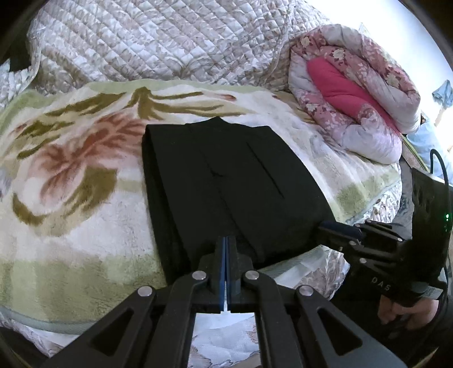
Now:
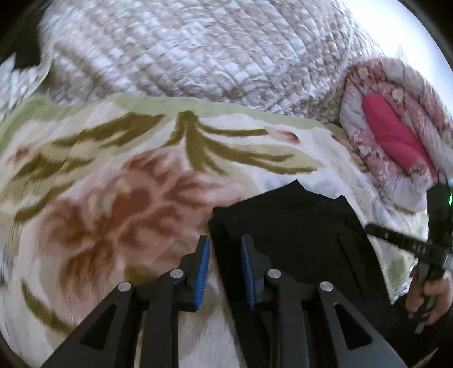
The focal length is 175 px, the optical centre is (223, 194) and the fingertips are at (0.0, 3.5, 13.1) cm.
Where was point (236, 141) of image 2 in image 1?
[176, 101]
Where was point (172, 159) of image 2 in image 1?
[126, 114]
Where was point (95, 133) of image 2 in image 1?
[76, 106]
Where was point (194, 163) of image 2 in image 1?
[141, 115]
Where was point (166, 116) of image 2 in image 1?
[126, 92]
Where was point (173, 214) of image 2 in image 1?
[120, 138]
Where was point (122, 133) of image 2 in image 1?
[94, 106]
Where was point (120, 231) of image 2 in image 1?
[86, 151]
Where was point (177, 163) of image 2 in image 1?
[129, 115]
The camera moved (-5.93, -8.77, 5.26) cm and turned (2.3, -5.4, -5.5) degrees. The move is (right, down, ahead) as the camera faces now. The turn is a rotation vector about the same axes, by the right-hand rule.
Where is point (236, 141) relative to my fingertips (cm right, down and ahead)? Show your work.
Match in image 1: (176, 101)
Lens distortion: too large to triangulate
Depth by eye ≈ 23.0 cm
Right of the camera ≈ 1.8 cm
Down from the camera ≈ -7.2 cm
Offset = (right, down, depth) − fingertips = (1.8, -7.2, 23.0) − (0.0, 3.5, 13.1) = (1.8, -10.7, 9.9) cm
Between the fingers? no
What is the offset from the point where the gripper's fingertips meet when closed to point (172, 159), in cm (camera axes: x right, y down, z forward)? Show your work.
Match in image 1: (126, 114)
Lens distortion: too large to triangulate
Depth by eye ≈ 17.8 cm
Right of the camera ≈ -5.5 cm
Down from the camera ≈ -3.7 cm
Offset = (right, down, depth) − fingertips = (-5.5, -3.7, 17.8) − (0.0, 3.5, 13.1) = (-5.5, -7.2, 4.7) cm
Between the fingers? no
